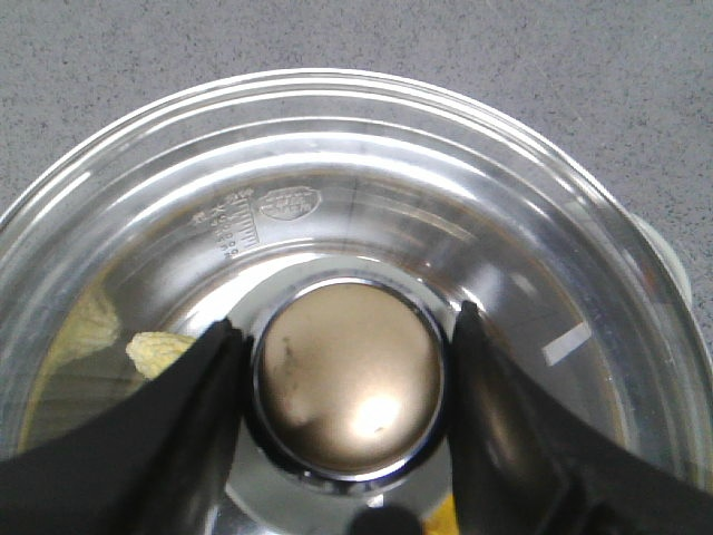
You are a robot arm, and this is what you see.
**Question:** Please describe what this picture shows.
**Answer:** Dark gripper fingers hold a shiny, brownish round-topped object above a metallic bowl that contains a pale yellow, bumpy item, all resting on a speckled grey surface.

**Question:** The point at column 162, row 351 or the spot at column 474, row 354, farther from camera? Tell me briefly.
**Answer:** The point at column 162, row 351, by depth.

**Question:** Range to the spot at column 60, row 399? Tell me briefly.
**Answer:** Somewhere near 0.20 metres.

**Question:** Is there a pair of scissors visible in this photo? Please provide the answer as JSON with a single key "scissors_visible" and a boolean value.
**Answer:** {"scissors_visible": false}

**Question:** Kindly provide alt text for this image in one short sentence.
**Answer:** A gripper holds a round, shiny object over a metal bowl.

